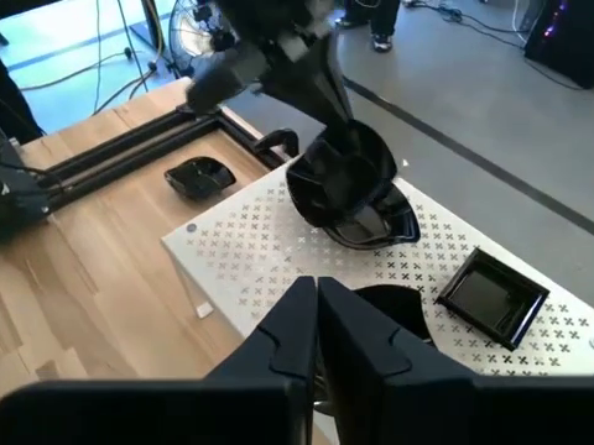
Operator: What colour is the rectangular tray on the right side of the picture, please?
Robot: The rectangular tray is black.
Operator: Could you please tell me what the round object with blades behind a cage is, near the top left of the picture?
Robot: It is an electric fan.
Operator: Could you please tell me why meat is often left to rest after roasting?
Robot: Resting lets the juices settle back through the meat, so that less is lost when it is carved.
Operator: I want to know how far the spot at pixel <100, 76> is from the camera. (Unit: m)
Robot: 2.42 metres.
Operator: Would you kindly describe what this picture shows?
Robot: A robot's gripper is seen over a pale perforated board holding several black dishes and a rectangular tray, with a dark robotic arm above them and a wooden surface to the left.
